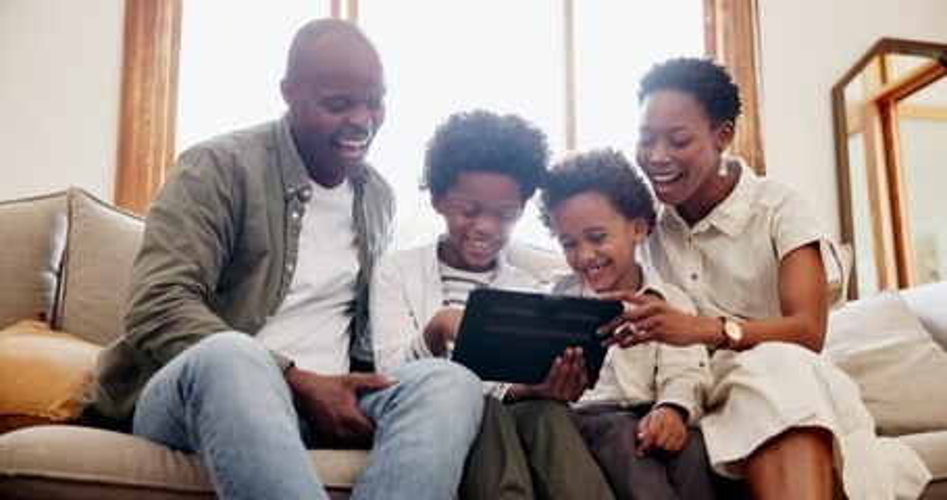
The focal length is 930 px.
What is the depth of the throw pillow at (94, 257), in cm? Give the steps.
Endpoints: (107, 203), (92, 342)
Real size ≈ 27.1 cm
Size in the image = √((107 − 92)² + (342 − 203)²) = 140 px
Distance = focal length × real size / size in the image = 930 × 27.1 / 140 = 180.0 cm
